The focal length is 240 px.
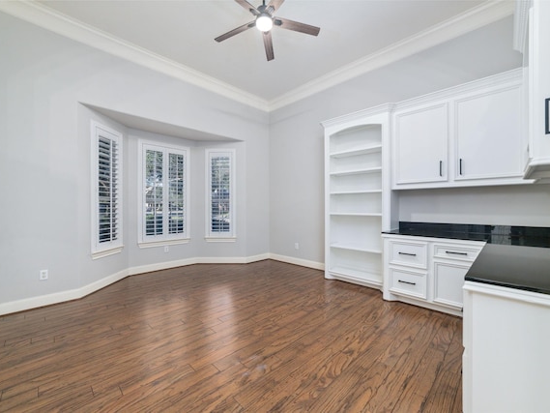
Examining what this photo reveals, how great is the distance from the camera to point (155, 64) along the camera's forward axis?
3.75 metres

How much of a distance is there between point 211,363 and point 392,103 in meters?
3.52

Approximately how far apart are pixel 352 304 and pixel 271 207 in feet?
9.48

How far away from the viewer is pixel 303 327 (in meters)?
2.37

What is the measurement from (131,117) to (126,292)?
2556 mm

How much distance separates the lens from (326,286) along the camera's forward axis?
11.6 feet

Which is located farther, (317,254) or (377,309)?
(317,254)

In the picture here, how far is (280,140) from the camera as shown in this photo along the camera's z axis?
515 centimetres

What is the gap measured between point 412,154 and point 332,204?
4.54 ft

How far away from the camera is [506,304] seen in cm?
103

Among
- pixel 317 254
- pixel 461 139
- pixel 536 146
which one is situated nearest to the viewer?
pixel 536 146

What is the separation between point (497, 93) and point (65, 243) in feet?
17.1

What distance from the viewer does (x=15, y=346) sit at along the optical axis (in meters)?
2.11

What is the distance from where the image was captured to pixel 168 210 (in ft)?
15.3

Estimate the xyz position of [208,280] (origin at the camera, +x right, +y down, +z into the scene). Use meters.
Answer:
(-1.07, 1.21, 3.87)

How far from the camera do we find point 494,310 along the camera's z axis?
3.46 feet

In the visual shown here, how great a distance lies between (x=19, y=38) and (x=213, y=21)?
2162mm

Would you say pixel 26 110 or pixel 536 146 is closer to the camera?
pixel 536 146

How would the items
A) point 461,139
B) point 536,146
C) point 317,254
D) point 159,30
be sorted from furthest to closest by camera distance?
point 317,254 > point 159,30 > point 461,139 > point 536,146

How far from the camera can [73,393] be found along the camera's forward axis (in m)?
1.59

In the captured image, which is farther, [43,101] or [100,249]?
[100,249]

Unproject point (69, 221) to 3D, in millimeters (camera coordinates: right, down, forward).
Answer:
(-2594, 185, 3057)

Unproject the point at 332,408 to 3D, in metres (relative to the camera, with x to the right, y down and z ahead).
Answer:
(0.35, 1.22, 1.42)
